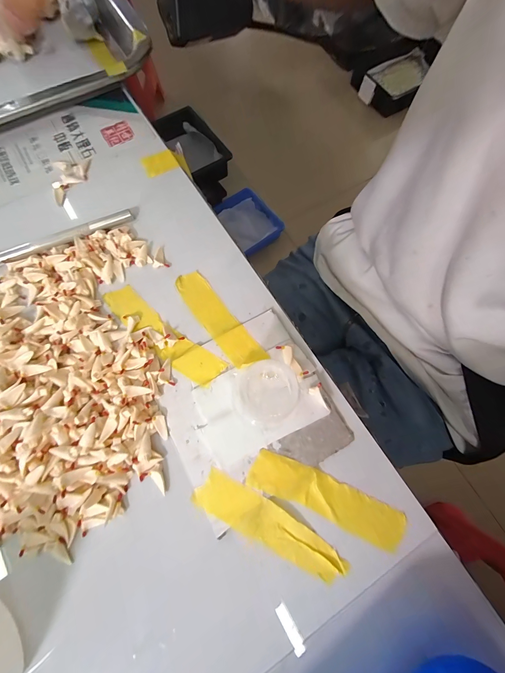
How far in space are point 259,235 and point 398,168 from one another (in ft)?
2.90

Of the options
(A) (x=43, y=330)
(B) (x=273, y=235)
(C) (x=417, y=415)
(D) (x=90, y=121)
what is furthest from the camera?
(B) (x=273, y=235)

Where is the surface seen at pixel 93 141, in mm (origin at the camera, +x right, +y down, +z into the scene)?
(-129, -158, 223)

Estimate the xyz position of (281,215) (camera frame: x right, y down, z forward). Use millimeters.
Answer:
(173, -728, 1658)

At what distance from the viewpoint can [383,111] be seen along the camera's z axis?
1.29m

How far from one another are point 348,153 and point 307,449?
1.79m

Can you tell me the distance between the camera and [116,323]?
176mm

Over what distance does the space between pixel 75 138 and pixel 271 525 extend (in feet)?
1.02

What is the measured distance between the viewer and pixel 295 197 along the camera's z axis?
1636 millimetres

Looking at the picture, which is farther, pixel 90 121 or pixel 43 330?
pixel 90 121

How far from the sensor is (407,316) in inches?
10.85

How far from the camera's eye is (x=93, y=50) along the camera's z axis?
0.25 metres

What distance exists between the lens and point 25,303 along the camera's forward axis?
7.17 inches

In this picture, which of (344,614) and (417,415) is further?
(417,415)

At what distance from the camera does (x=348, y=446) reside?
156mm

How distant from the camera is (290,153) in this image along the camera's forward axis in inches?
59.37

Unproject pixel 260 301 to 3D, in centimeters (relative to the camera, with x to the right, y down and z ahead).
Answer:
(0.5, -2.3, 18.2)

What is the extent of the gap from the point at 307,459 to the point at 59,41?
401mm

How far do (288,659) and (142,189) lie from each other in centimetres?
29.4

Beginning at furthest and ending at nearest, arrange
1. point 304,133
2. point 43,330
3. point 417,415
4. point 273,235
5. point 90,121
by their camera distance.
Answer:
point 304,133, point 273,235, point 417,415, point 90,121, point 43,330

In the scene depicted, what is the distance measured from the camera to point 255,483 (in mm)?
146

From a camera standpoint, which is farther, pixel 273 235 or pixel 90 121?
pixel 273 235

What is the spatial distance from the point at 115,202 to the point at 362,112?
168.6 cm
